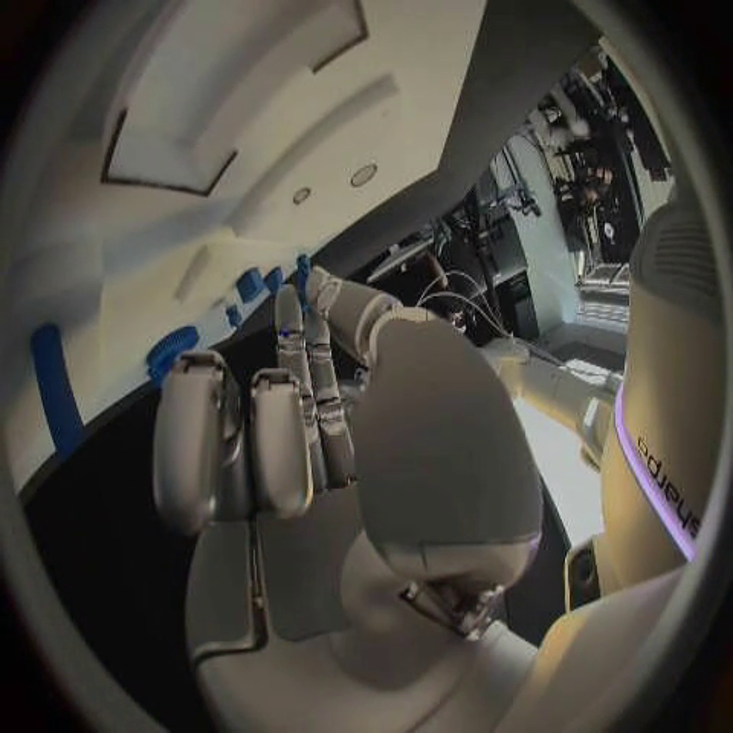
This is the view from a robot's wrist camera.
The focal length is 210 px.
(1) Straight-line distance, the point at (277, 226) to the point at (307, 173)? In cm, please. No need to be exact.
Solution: 5 cm
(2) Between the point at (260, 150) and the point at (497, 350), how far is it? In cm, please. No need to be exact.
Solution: 52 cm
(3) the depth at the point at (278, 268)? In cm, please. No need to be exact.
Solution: 20 cm
